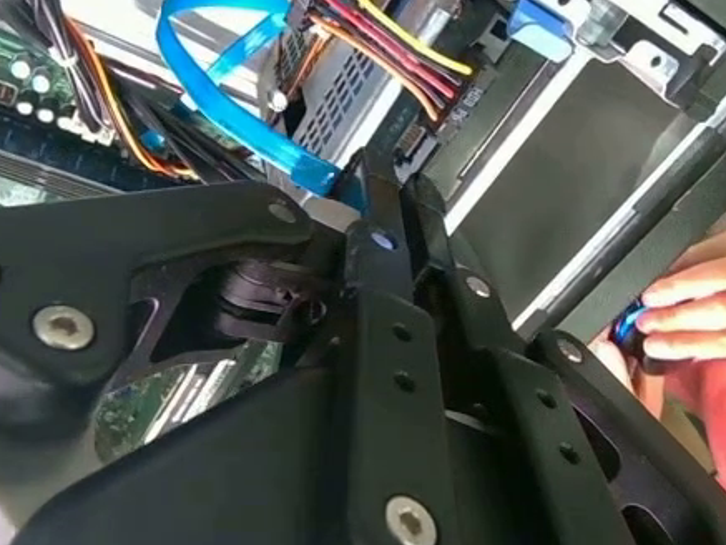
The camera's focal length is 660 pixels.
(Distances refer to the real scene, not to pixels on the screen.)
How far apart, point to point, are point x=653, y=233 and point x=635, y=162? Answer: 23 mm
Ranking point x=696, y=19 and point x=497, y=107 by distance from the camera, which comes out farther? Answer: point x=497, y=107
How far off is point x=47, y=278 from whoever took this picture? Answer: 77 mm
